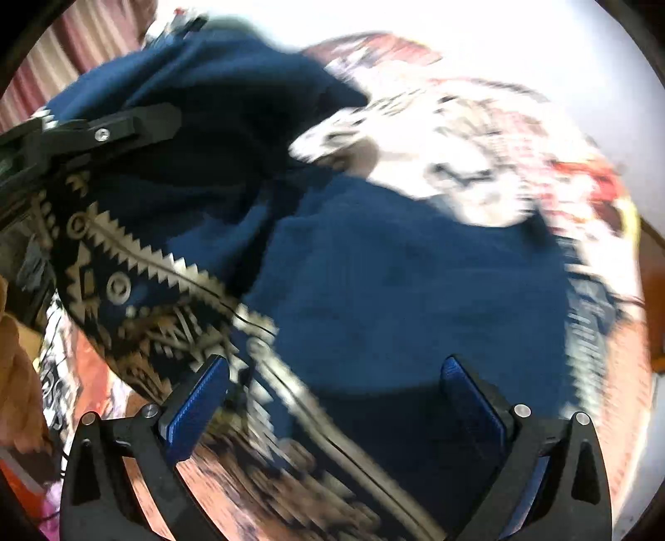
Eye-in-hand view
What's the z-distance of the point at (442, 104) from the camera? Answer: about 25.8 centimetres
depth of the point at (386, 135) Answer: about 22.8 centimetres
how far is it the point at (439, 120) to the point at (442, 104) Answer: about 6.7 centimetres
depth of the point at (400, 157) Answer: about 22.4 centimetres
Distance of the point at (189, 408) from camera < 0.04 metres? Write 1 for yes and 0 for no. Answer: 0
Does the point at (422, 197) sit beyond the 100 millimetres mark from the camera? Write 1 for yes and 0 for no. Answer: 1
